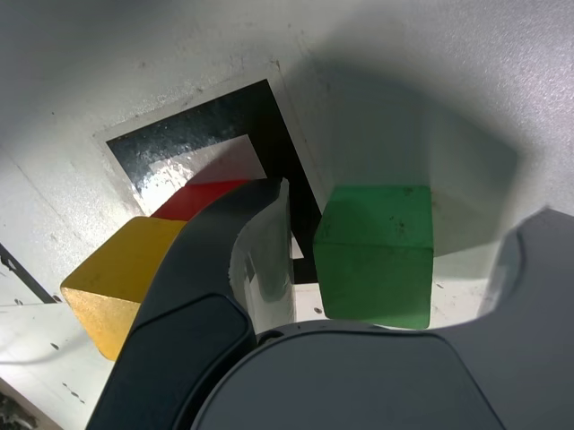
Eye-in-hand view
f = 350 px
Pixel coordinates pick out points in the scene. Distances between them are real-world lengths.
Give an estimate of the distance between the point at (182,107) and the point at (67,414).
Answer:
0.555 m.
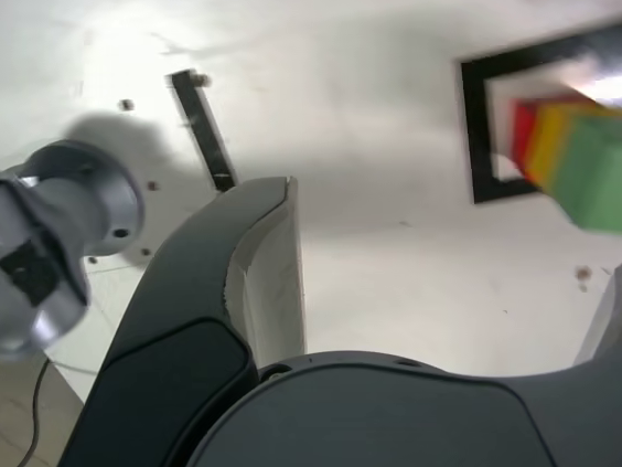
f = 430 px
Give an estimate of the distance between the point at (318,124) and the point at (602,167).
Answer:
0.175 m.
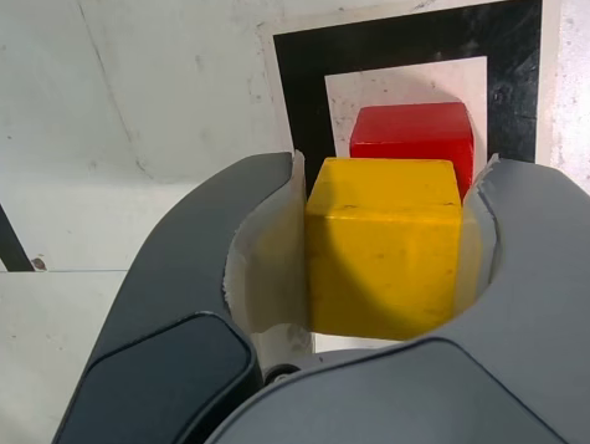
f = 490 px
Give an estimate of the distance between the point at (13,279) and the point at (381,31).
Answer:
0.254 m.
